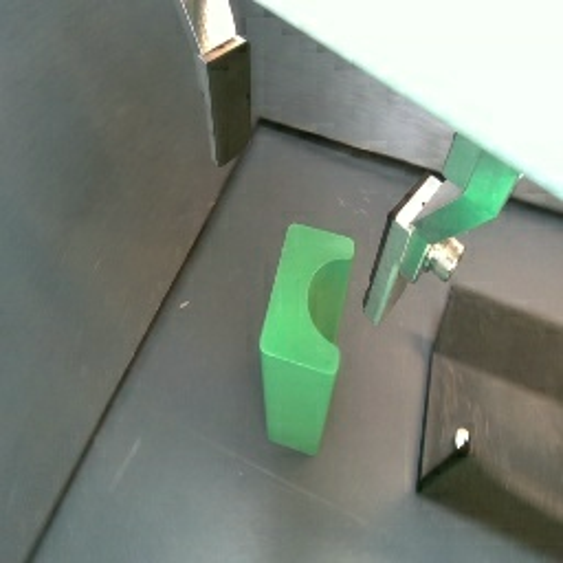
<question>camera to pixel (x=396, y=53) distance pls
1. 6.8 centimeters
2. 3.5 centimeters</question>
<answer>1</answer>
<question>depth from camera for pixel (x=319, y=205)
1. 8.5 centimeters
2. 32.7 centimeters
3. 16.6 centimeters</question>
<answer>2</answer>
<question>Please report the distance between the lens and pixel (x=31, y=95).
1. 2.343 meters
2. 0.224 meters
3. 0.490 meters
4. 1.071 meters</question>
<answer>2</answer>
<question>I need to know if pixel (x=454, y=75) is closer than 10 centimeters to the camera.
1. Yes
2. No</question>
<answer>1</answer>
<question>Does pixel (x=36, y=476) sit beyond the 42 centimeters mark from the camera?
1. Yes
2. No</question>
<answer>2</answer>
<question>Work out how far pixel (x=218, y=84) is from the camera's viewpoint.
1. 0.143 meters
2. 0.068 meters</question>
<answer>1</answer>
